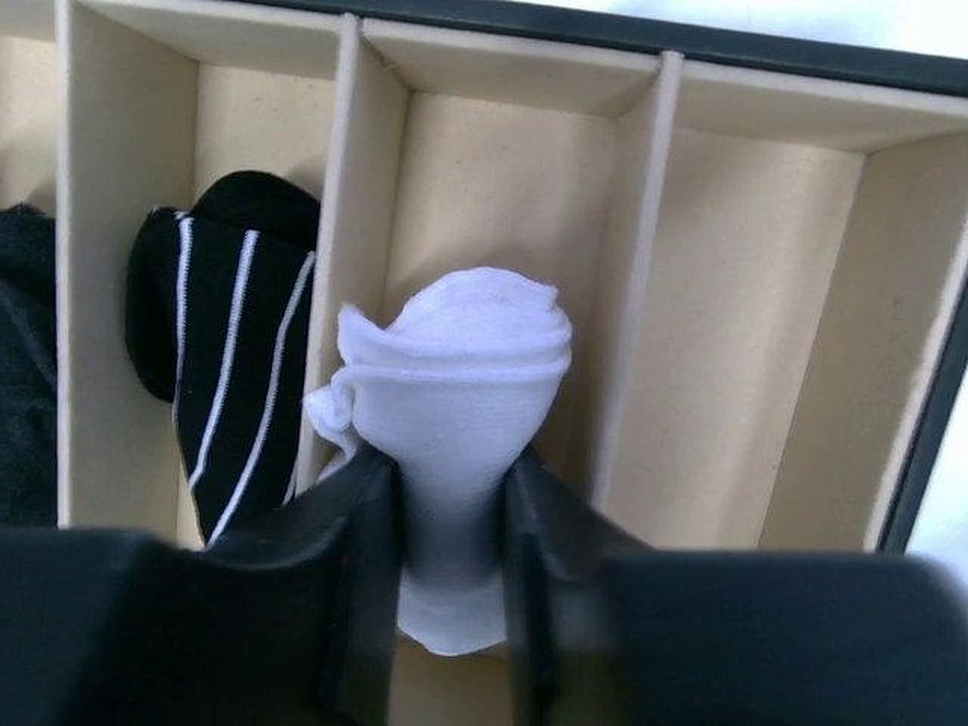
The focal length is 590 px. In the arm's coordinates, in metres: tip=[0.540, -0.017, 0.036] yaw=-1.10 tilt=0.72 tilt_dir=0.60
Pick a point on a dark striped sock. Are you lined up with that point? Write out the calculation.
Dark striped sock: pixel (220, 273)
Spot straight below the gripper: (458, 437)
Gap right in the image ≈ -0.050 m
Gap up in the image ≈ 0.041 m
Image right, in the arm's axes = (cos(yaw), sin(yaw)) = (cos(-1.10), sin(-1.10)) = (0.454, -0.891)
Image up, in the arm's axes = (-sin(yaw), cos(yaw)) = (0.891, 0.454)
Move = gap right × image right + gap up × image up = -0.050 × (0.454, -0.891) + 0.041 × (0.891, 0.454) = (0.014, 0.063) m
Target = tip + move = (0.540, -0.017) + (0.014, 0.063) = (0.554, 0.046) m
Length of the move = √(0.014² + 0.063²) = 0.065 m
Lined up (within 0.02 m)? 0.065 ≥ 0.02, so no
